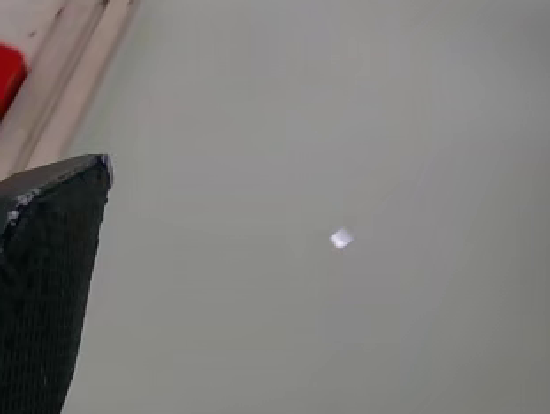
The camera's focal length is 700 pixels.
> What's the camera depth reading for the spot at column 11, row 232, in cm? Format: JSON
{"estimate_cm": 7.1}
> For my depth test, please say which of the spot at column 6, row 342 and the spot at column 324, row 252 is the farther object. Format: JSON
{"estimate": "spot at column 324, row 252"}
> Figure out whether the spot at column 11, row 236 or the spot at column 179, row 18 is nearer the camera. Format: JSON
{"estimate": "spot at column 11, row 236"}
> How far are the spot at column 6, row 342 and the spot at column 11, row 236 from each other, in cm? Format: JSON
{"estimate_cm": 1.0}
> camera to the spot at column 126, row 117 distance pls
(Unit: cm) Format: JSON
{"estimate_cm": 18.8}
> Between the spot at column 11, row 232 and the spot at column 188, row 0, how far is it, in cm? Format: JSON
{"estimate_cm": 14.9}
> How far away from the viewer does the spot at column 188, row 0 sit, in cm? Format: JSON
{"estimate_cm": 20.6}
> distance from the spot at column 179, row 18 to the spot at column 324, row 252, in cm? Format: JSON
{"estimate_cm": 8.1}
